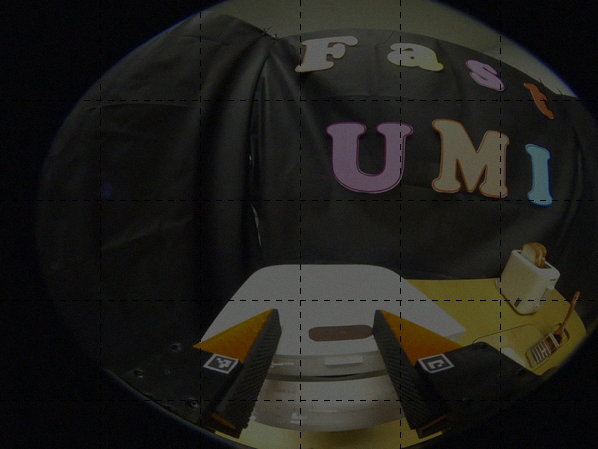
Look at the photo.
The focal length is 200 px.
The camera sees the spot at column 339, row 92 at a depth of 23.3 inches.
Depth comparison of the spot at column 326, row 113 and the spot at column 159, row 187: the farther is the spot at column 326, row 113.
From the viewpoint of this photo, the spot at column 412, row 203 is 23.1 inches away.
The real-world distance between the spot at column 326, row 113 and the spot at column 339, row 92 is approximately 4.5 inches.
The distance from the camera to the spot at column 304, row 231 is 29.3 inches.
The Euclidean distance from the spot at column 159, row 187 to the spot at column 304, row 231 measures 20.7 inches.
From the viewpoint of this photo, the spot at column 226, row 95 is 21.5 inches away.
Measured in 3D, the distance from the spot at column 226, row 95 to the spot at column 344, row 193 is 24.0 inches.
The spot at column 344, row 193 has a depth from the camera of 26.5 inches.
